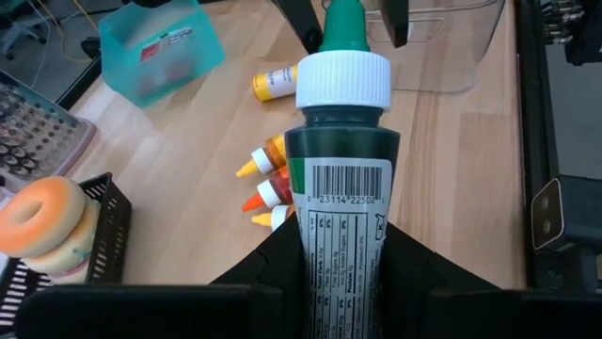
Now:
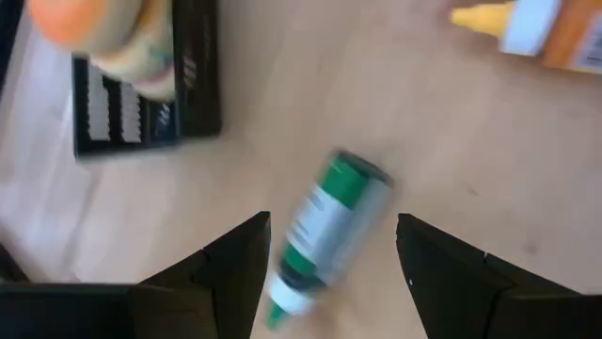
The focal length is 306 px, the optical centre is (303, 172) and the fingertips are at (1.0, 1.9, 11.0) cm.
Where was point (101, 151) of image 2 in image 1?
out of view
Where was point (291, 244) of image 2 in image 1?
out of view
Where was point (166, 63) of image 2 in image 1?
[83, 258]
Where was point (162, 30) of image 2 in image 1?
[86, 237]
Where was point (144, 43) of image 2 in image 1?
[70, 246]
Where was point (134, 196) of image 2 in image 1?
out of view
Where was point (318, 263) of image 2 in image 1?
out of view
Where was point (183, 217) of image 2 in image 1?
out of view
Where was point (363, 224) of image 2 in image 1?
out of view
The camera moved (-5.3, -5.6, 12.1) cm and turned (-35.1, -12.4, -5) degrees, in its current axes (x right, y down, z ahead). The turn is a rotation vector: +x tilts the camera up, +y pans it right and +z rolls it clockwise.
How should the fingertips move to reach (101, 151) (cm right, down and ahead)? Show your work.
In image 1: out of view, so can't triangulate
Depth by eye ≈ 22.0 cm
Right of the camera ≈ -14.8 cm
Down from the camera ≈ -1.6 cm
Offset = (right, down, depth) - fingertips = (-14.8, -1.6, 22.0) - (1.0, 1.9, 11.0) = (-15.8, -3.5, 11.0) cm
Would closing now pinch that exact spot? no
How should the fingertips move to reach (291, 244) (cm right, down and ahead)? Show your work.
In image 1: out of view, so can't triangulate
Depth by eye ≈ 17.4 cm
Right of the camera = (x - centre x) * depth / focal length = (291 - 303) * 17.4 / 306 = -0.7 cm
Down from the camera = (y - centre y) * depth / focal length = (244 - 172) * 17.4 / 306 = 4.1 cm
Offset = (right, down, depth) - fingertips = (-0.7, 4.1, 17.4) - (1.0, 1.9, 11.0) = (-1.7, 2.2, 6.4) cm
Would closing now pinch that exact spot? no
